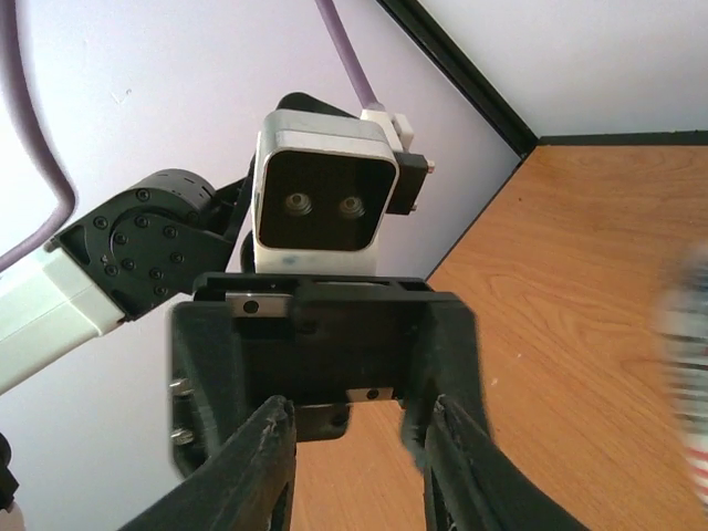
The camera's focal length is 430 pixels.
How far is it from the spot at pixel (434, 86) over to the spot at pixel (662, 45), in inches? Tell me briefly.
From the spot at pixel (434, 86) to the spot at pixel (662, 45) it is 12.0 inches.
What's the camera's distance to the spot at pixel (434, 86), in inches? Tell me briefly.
The distance between the lens and the spot at pixel (434, 86) is 24.7 inches.
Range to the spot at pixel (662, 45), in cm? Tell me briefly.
The camera is separated from the spot at pixel (662, 45) by 37.2 centimeters.
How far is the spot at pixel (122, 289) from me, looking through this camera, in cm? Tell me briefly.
From the lens, the spot at pixel (122, 289) is about 21.9 centimeters away.
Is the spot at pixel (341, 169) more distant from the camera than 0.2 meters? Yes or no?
No.
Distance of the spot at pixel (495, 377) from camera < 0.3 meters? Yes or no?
No.
